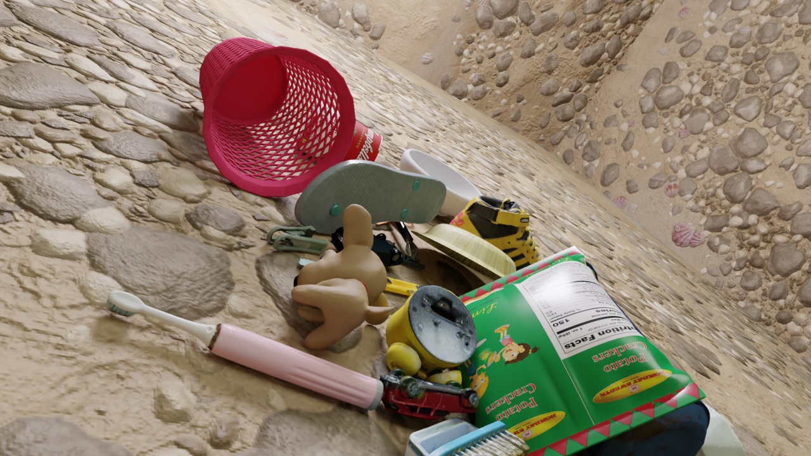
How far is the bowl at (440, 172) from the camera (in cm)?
108.3
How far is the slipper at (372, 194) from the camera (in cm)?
78.3
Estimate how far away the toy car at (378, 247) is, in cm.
71.7
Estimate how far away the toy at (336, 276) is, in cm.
54.3
